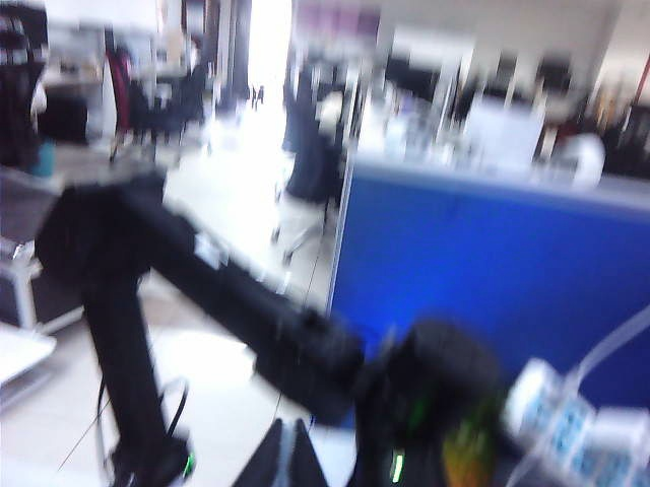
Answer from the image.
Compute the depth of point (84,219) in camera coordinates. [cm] ~38.2 centimetres
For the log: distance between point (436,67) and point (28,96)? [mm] ~2762 millimetres
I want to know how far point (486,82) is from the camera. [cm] ~329.6 centimetres
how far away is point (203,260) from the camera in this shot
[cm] ~36.1 centimetres
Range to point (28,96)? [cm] ~284.2 centimetres
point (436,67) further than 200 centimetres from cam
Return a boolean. True
